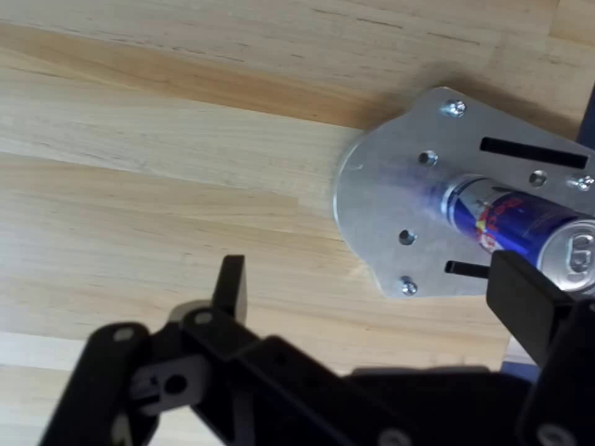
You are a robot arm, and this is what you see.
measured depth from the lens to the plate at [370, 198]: 15.3 inches
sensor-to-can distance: 11.5 inches
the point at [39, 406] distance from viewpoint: 17.2 inches
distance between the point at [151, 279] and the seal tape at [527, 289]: seal tape not found
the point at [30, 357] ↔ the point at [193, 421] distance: 6.6 inches
